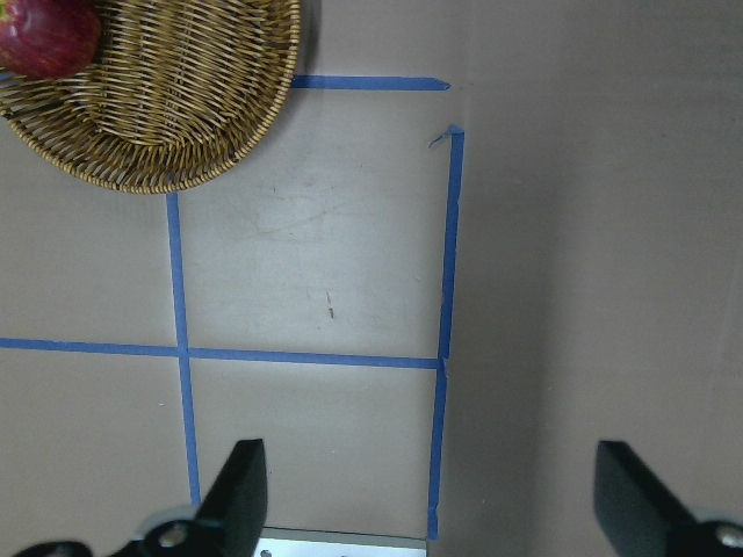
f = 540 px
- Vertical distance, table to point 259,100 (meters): 0.019
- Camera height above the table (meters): 0.427
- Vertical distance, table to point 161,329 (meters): 0.000
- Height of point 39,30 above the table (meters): 0.061
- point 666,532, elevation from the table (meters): 0.340
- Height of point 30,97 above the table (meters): 0.025
